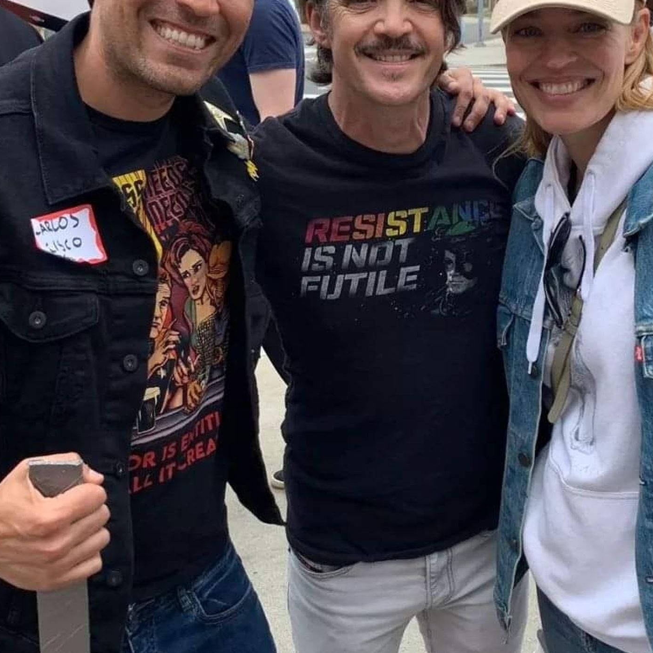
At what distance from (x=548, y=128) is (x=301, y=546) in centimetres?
103

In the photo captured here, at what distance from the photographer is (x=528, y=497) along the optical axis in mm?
1768

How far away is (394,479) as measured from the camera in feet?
6.50

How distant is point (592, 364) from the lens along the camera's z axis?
1.57 metres

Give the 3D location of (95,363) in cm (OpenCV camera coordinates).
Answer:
(-36, 6, 150)

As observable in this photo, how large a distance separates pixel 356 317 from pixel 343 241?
0.51 feet

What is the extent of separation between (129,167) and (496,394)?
0.89 m

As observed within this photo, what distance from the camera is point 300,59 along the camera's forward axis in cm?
404

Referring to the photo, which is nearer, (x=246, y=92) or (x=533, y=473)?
(x=533, y=473)

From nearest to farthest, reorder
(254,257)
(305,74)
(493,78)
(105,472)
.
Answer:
(105,472) < (254,257) < (305,74) < (493,78)

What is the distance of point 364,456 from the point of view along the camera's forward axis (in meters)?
1.99

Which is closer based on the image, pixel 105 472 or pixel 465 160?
pixel 105 472

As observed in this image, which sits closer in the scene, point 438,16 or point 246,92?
point 438,16

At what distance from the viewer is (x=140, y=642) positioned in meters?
1.71

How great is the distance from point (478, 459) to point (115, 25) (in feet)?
3.62

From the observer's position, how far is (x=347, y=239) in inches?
75.6

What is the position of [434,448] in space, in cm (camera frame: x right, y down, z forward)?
(22, 25, 197)

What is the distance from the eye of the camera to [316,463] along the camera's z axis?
81.0 inches

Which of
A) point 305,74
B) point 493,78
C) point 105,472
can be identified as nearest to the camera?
point 105,472

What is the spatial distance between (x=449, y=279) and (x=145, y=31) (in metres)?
0.77

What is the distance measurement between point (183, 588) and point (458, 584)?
624 millimetres

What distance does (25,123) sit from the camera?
4.85 feet

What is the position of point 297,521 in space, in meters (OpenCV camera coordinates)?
(-0.06, 0.42, 2.12)
